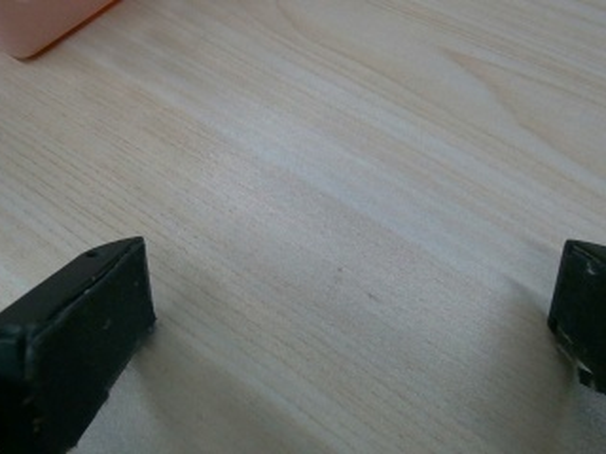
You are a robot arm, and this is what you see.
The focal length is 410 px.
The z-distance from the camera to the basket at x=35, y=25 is 5.6 in.
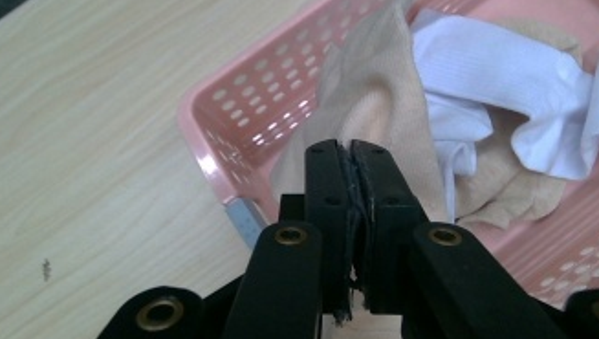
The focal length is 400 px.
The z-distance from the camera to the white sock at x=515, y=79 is 9.0 in.
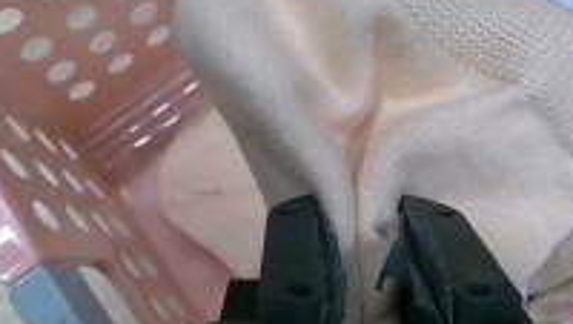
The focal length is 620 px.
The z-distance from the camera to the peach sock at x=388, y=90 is 3.9 in.
